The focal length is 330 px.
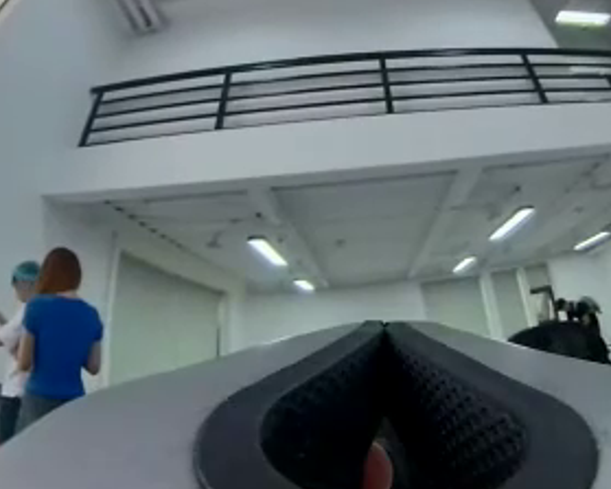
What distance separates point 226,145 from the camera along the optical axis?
8.008 feet

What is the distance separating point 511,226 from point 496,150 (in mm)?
2076

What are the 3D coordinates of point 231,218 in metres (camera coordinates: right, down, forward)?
(-0.840, -0.280, 3.797)

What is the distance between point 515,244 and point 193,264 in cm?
555.4

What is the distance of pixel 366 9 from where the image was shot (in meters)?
2.961

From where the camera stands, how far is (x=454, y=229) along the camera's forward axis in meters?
4.398

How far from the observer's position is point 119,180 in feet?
8.334

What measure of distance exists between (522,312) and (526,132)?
20.389 ft

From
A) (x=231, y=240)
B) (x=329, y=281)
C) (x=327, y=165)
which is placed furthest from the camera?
(x=329, y=281)

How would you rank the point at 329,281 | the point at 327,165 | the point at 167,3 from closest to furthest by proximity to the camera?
the point at 327,165 → the point at 167,3 → the point at 329,281

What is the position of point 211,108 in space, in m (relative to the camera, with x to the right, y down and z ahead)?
(-0.880, -1.169, 2.807)

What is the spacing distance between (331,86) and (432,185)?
4.532 ft

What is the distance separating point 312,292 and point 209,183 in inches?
201.92

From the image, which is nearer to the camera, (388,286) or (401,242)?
(401,242)

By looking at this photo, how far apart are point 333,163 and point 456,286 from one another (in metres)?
6.055

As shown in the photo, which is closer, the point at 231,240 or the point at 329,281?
the point at 231,240

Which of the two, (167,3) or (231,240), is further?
(231,240)

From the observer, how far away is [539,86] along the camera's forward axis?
7.389 feet

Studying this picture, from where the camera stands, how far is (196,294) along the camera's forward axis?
569.8 cm

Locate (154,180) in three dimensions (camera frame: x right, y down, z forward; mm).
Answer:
(-1160, -440, 2477)

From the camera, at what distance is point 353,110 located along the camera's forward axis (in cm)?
262.4

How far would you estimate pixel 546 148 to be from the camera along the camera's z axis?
1.980 metres

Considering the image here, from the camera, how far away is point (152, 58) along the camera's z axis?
129.36 inches
